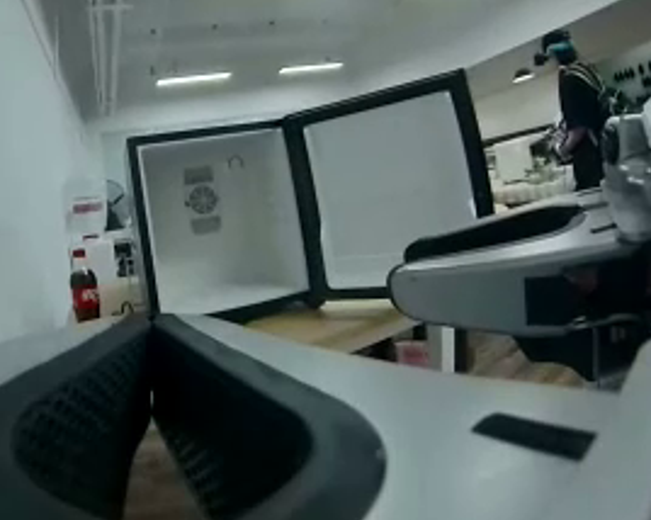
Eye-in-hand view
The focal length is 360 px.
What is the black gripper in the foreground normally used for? It is used for grasping and holding objects.
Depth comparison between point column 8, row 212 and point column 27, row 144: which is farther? point column 27, row 144
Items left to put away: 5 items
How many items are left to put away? There are 5 items left to put away.
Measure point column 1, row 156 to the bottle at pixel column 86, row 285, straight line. 591 mm
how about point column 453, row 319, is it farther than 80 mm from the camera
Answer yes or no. yes
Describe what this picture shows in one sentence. A robot's gripper is in the foreground of a white room, with an open, empty box-shaped appliance with black edges ahead, a bottle with a red label to the left, another robot arm on the right, and a person standing in the background.
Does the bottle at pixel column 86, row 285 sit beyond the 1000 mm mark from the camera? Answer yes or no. no
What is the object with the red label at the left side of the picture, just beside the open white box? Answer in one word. Bottle
